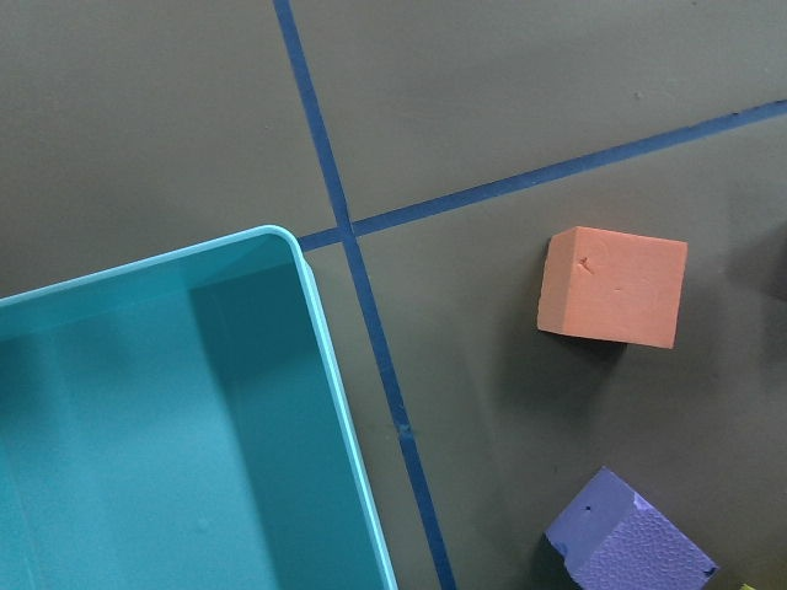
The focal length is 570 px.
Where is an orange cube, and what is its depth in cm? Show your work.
Location: (612, 283)
Endpoints: (544, 276), (679, 296)
Apparent size = √((679 - 544)² + (296 - 276)²) = 136 px
True size ≈ 7.8 cm
Distance = focal length × true size / apparent size = 570 × 7.8 / 136 = 32.7 cm
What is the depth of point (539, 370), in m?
0.38
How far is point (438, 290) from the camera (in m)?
0.37
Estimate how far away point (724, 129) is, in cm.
37.5
